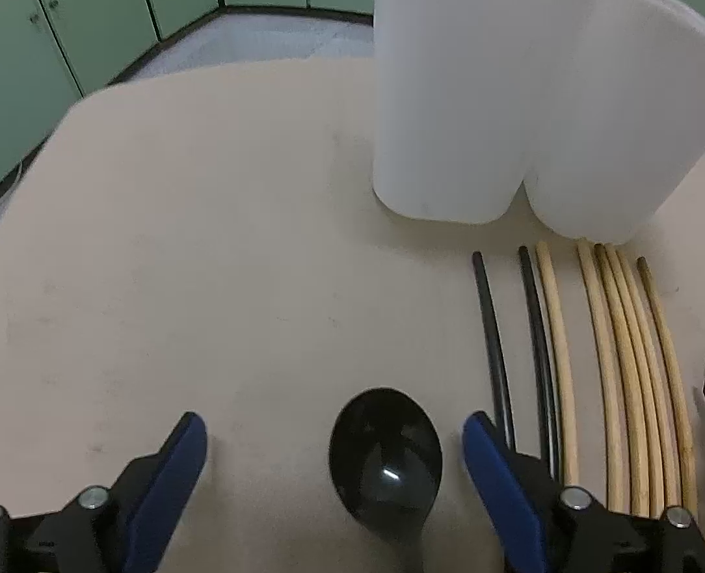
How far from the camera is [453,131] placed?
132 mm

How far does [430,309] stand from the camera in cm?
14.8

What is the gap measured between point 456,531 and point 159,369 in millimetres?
119

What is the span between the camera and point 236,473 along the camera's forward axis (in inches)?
4.56

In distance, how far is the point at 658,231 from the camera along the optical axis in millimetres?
178

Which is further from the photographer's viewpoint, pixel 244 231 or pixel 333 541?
pixel 244 231

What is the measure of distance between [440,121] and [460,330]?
0.076 metres

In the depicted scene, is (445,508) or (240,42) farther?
(240,42)

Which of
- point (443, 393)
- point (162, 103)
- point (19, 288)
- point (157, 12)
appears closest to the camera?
point (443, 393)

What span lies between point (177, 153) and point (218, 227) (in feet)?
0.218

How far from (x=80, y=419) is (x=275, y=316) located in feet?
0.291

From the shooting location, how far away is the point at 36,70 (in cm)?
82.1

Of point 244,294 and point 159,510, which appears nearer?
point 159,510

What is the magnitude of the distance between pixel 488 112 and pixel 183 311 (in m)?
0.134

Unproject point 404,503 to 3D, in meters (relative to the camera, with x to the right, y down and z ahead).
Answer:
(0.014, 0.057, 0.094)

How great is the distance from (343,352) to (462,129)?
0.295 feet

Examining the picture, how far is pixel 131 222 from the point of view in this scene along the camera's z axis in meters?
0.171

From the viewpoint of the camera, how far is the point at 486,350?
14.0cm

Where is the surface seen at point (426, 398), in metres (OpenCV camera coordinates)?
(0.025, 0.038, 0.131)

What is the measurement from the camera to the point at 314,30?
54.29 inches

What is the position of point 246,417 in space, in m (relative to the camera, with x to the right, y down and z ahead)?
(-0.035, 0.044, 0.126)

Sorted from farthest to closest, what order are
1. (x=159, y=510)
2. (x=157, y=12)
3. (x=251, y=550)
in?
(x=157, y=12) → (x=251, y=550) → (x=159, y=510)

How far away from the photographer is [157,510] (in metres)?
0.073
